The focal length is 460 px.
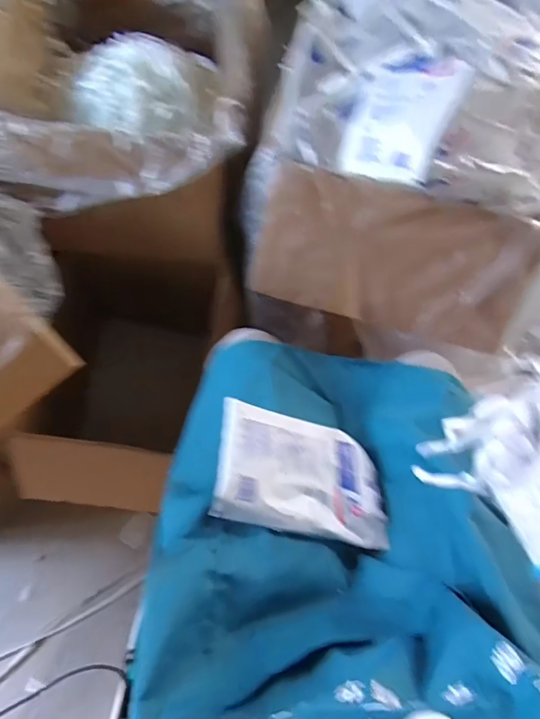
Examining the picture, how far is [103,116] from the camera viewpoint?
2.460 ft

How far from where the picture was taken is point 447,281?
2.149 ft

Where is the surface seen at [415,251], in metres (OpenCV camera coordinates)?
(0.201, -0.149, 0.639)

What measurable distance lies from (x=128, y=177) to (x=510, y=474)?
0.625 meters

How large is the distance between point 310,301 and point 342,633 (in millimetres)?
458

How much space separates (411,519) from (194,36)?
1090 millimetres

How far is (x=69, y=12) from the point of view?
36.72 inches

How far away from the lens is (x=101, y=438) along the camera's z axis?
40.27 inches

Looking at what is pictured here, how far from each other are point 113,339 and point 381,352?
1.993ft

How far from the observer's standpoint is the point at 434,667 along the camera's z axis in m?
0.301

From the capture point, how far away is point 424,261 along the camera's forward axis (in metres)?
0.644

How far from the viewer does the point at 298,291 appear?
2.321 ft

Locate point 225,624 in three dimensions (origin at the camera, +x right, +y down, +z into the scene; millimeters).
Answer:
(-39, 237, 408)

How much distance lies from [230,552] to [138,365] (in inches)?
27.61

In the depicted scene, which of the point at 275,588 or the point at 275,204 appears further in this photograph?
the point at 275,204

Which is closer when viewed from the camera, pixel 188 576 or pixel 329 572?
pixel 188 576

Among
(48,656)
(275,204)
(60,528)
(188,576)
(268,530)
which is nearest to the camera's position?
(188,576)

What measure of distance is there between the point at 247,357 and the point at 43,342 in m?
0.246

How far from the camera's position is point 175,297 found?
3.468 feet

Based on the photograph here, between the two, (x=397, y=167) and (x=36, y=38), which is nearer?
(x=397, y=167)

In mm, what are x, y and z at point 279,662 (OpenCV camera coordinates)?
(8, 238, 359)

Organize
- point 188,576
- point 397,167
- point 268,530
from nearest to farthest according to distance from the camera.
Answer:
point 188,576
point 268,530
point 397,167

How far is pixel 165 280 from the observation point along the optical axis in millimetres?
1037
